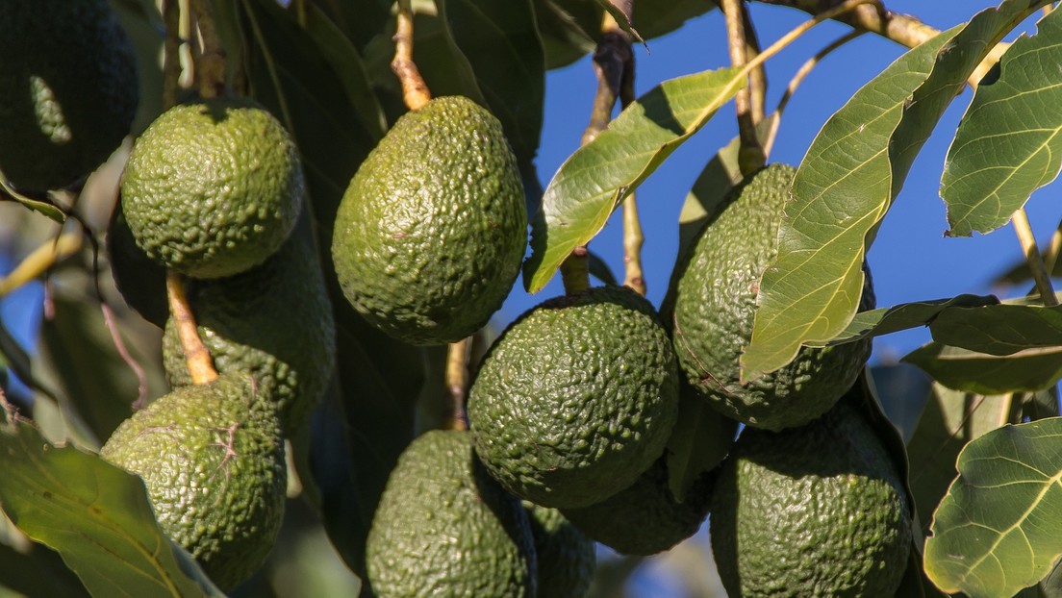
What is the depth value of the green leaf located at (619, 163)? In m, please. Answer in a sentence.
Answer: Relative to the camera, the green leaf located at (619, 163) sits at a depth of 0.706 meters.
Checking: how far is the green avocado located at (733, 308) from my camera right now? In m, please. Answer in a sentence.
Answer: The picture puts the green avocado located at (733, 308) at a depth of 0.674 meters.
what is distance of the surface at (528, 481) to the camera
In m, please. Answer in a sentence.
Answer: From the viewpoint of this photo, the surface at (528, 481) is 0.681 meters away.
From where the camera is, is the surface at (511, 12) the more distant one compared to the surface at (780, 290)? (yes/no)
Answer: Yes.
